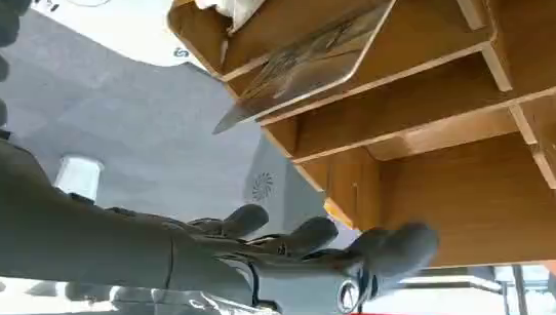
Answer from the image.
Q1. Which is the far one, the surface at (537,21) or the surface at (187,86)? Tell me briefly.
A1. the surface at (187,86)

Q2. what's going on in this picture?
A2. a dark robotic hand reaches across the view near a wooden unit with open compartments, with a thin flat panel sticking out of it.

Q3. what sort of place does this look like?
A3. it looks like an indoor space with a grey surface behind the wooden furniture.

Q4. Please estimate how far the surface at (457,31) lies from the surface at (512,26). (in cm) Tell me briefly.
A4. Roughly 2.9 cm.

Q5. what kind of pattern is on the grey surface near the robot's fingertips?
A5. a round pattern of dark radiating marks

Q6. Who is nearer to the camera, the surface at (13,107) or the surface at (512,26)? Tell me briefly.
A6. The surface at (512,26), by the look of it.

